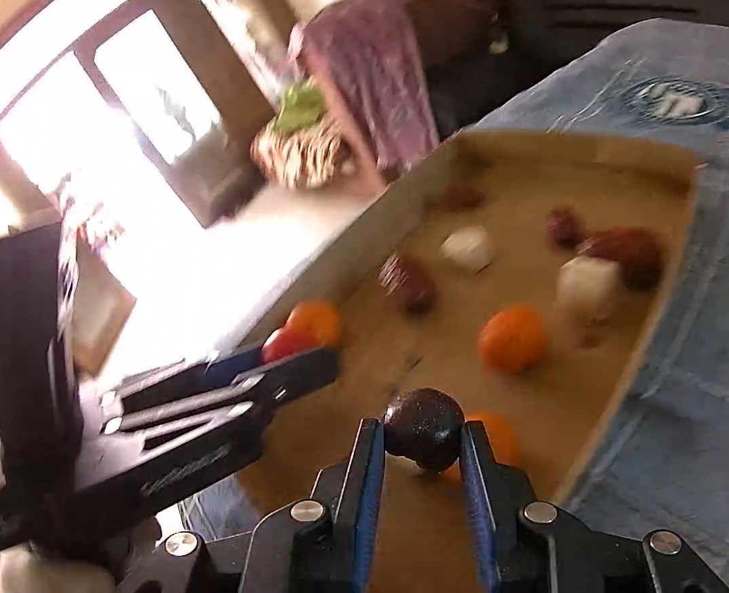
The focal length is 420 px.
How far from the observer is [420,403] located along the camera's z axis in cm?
12.0

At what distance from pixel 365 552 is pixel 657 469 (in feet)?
0.43

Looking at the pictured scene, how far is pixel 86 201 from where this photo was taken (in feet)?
8.71

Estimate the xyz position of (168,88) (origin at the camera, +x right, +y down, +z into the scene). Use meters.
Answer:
(-1.517, -1.567, 2.610)

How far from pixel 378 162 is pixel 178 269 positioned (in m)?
1.97

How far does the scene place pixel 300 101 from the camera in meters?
2.21

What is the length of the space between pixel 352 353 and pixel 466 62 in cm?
146.7

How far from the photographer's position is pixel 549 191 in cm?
27.1

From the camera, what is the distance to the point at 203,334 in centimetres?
200.0

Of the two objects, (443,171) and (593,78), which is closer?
(443,171)

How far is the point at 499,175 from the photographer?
1.030 ft

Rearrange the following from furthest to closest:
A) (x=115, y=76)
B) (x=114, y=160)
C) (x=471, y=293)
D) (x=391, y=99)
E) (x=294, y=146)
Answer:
(x=114, y=160), (x=115, y=76), (x=294, y=146), (x=391, y=99), (x=471, y=293)

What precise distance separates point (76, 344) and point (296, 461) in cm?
319.0

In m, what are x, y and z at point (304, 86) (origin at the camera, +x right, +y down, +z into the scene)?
(-0.386, -1.245, 2.240)

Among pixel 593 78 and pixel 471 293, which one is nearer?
pixel 471 293

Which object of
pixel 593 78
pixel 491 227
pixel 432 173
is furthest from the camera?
pixel 593 78

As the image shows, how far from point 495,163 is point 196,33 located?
10.529 feet

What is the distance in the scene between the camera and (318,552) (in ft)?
0.23

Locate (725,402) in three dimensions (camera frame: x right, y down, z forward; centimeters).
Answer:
(15.7, 4.4, 12.6)

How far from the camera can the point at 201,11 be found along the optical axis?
8.015 feet

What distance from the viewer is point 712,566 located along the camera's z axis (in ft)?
0.29

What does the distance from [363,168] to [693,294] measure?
1606 mm

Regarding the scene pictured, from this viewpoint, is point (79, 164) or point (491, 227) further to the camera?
point (79, 164)
